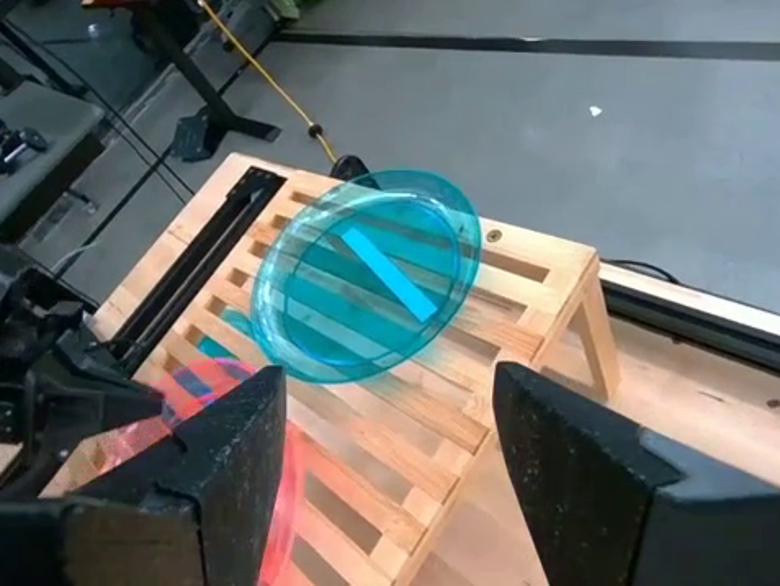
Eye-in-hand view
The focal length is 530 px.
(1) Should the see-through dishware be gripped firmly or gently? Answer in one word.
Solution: Gently
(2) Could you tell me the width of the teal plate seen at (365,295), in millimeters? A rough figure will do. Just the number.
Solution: 155
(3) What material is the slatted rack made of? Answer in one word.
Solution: Wood
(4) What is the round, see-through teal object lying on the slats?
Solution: A plastic plate
